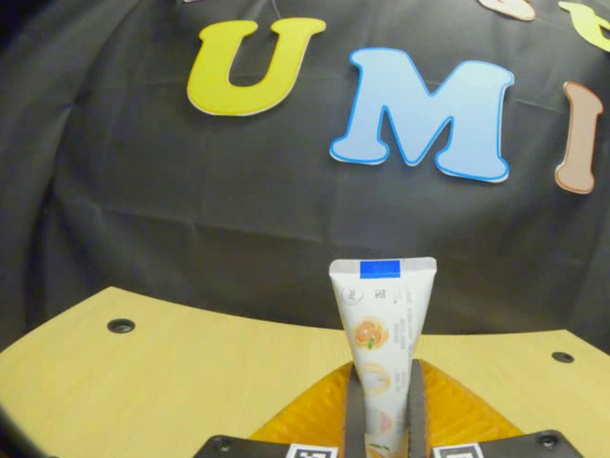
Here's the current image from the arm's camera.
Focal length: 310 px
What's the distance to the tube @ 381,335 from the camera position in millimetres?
95 mm
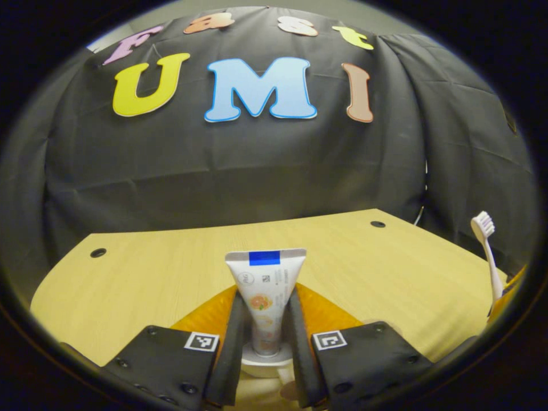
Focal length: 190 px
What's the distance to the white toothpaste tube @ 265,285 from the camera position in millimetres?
103 mm
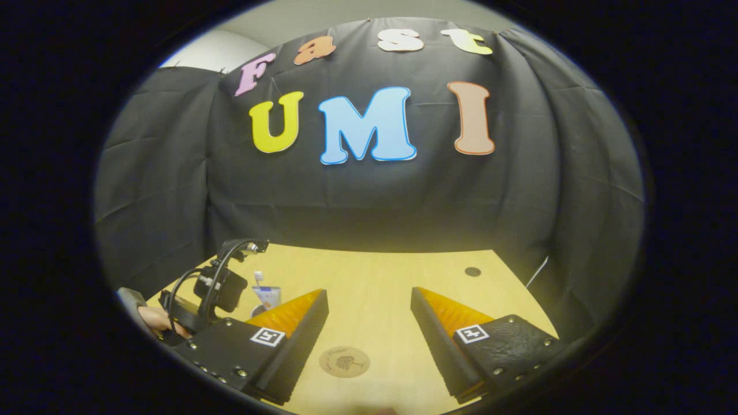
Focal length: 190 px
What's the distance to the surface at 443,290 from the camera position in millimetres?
426 mm
